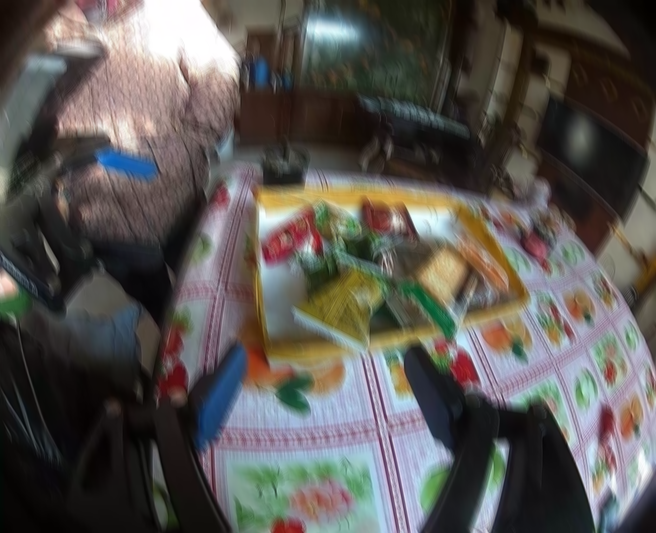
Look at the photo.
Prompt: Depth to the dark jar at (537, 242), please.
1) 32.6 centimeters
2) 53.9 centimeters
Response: 1)

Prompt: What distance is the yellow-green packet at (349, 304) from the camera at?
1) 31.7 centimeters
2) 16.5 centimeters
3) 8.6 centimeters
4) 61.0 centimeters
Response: 2)

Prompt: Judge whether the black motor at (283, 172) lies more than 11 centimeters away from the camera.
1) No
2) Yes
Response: 2)

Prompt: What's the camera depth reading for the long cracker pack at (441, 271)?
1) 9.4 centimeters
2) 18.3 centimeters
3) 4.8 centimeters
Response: 2)

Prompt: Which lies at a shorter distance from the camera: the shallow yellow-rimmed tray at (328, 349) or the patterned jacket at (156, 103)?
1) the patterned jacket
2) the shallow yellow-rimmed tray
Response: 2)

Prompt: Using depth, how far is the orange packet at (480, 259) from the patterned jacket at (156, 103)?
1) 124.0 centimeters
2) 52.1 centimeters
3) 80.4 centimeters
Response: 2)

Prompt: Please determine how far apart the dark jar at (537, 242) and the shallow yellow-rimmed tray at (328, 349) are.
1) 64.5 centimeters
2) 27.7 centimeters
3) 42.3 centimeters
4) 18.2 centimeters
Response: 3)

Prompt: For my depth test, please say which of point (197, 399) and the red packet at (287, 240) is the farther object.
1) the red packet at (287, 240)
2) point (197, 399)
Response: 1)

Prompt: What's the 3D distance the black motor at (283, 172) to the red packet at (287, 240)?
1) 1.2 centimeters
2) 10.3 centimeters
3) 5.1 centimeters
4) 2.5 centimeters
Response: 2)

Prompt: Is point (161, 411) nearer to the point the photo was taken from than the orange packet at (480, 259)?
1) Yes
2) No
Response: 1)

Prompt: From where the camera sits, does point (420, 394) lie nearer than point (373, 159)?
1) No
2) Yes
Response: 2)

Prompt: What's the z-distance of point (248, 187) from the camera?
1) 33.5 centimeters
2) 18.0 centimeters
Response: 1)

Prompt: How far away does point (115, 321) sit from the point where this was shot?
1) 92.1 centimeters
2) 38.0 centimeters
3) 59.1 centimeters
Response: 2)

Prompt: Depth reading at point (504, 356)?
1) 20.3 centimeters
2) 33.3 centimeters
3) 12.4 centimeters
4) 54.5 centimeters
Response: 1)

